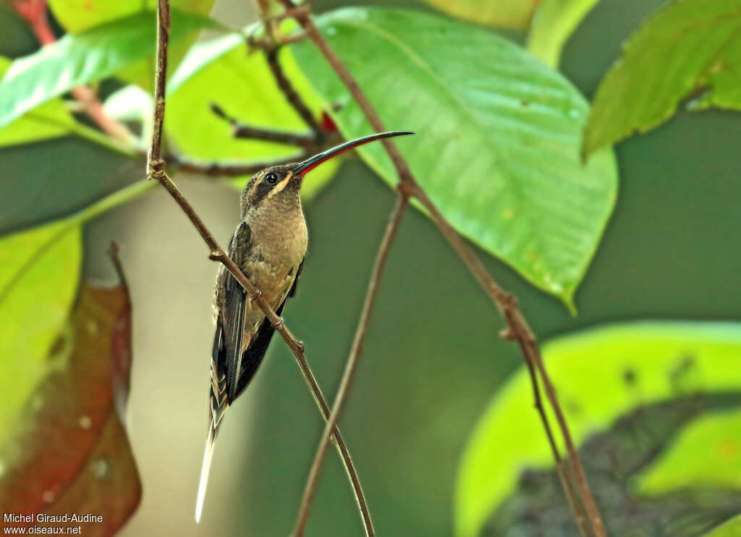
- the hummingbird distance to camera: 35.4 centimeters
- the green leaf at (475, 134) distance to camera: 33.7 centimeters
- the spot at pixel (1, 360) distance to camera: 38.5 centimeters
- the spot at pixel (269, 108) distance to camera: 44.0 centimeters
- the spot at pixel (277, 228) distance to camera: 35.8 centimeters
